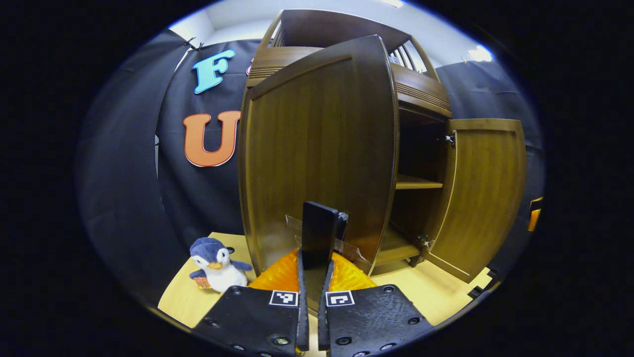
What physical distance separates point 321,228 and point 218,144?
26.77 inches

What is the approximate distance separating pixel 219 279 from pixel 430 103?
728mm

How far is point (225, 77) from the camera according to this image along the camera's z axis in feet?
1.73

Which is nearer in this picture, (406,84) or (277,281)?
(277,281)

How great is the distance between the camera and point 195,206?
0.60 metres

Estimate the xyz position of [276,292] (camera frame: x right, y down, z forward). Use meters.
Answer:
(-0.021, 0.069, 0.064)

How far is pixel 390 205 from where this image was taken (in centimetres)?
11.4

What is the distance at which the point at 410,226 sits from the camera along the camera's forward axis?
486 mm

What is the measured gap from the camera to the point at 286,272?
0.308 ft

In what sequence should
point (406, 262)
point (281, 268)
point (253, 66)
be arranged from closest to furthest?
point (281, 268), point (253, 66), point (406, 262)

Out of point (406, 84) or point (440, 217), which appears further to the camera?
point (440, 217)

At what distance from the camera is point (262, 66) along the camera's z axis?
0.750 ft

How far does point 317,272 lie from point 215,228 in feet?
2.49

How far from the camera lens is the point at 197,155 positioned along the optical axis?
0.56 meters

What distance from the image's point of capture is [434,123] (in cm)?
34.6

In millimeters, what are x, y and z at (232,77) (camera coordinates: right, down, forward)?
(-406, -576, 539)

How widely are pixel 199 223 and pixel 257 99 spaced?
2.434 feet

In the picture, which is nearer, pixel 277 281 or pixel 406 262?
pixel 277 281

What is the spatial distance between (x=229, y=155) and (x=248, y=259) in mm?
481

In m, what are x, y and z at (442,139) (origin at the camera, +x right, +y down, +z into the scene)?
(0.363, -0.134, 0.332)

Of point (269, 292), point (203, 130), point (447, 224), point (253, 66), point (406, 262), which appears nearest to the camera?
point (269, 292)

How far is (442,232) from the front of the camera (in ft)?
1.07

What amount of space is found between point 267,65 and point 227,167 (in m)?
0.52
